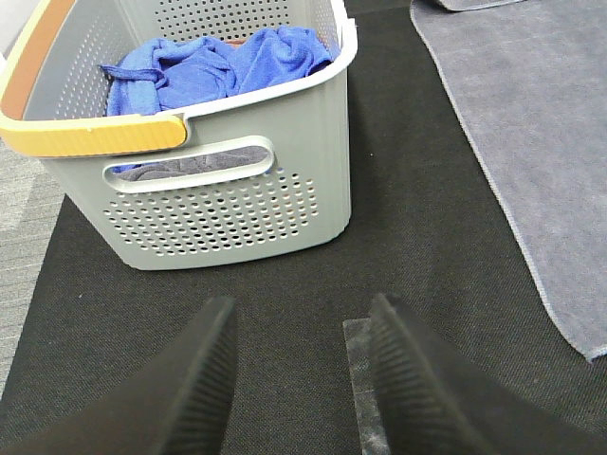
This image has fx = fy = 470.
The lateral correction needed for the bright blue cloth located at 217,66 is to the left.
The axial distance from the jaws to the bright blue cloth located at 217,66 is 44 cm.
